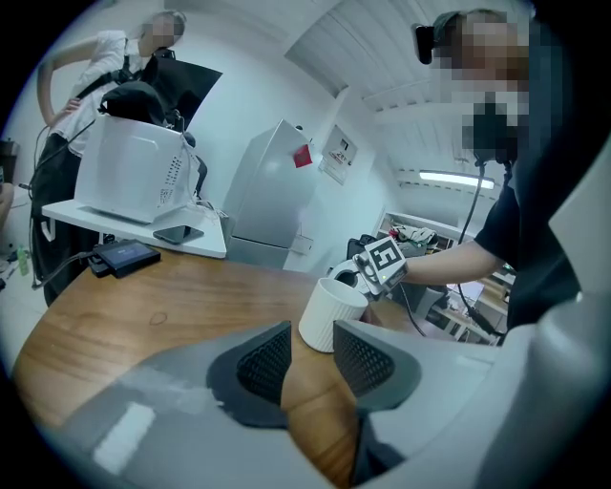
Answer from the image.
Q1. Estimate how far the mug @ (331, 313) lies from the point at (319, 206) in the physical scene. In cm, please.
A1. They're about 153.5 cm apart.

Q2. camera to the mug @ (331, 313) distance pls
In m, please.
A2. 0.185 m, roughly.

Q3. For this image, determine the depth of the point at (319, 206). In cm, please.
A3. Close to 161.8 cm.

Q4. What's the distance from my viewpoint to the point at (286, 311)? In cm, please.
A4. I'd say 27.8 cm.

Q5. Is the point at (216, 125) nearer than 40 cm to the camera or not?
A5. no

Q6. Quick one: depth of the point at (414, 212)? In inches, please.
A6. The camera is 110.0 in from the point at (414, 212).

